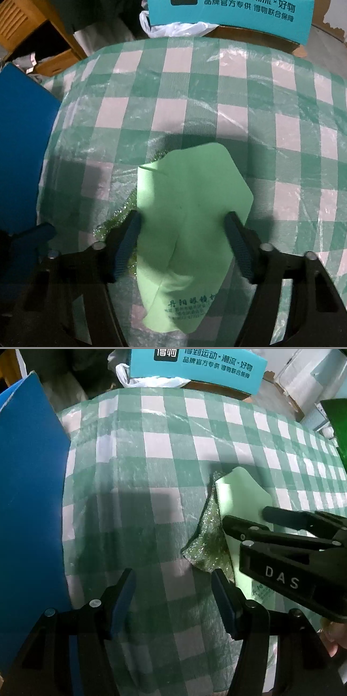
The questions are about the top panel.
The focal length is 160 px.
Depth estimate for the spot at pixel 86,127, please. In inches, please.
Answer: 5.8 inches.
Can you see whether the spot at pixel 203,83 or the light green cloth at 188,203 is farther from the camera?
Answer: The spot at pixel 203,83.
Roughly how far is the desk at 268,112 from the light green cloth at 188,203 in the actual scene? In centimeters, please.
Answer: 11.5 centimeters.
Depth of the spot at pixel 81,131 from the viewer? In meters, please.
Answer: 0.148 meters.
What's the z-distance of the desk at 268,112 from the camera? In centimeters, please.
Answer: 13.3 centimeters.
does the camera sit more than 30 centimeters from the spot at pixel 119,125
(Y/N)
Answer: N.
